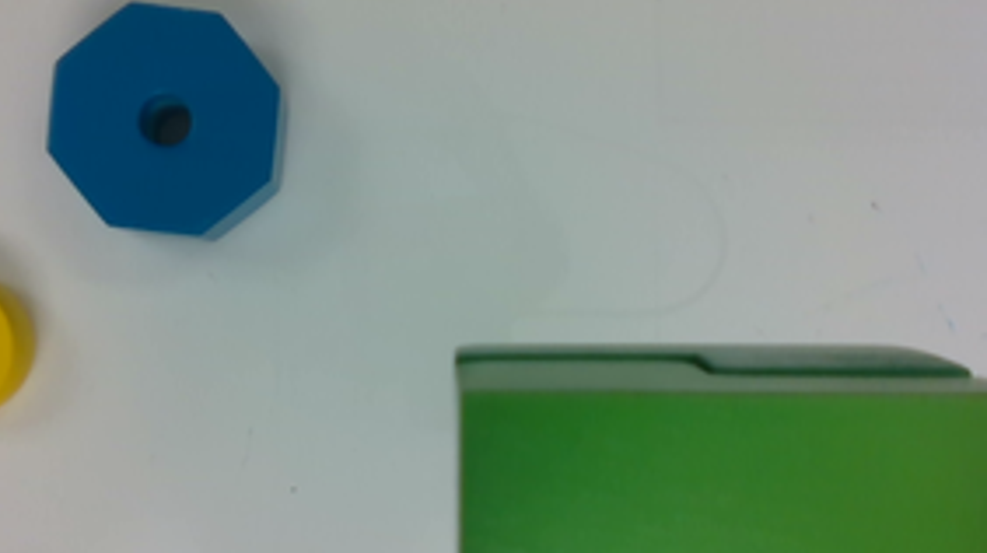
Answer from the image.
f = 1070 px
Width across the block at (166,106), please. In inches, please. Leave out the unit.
3
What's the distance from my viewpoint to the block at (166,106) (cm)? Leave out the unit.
35
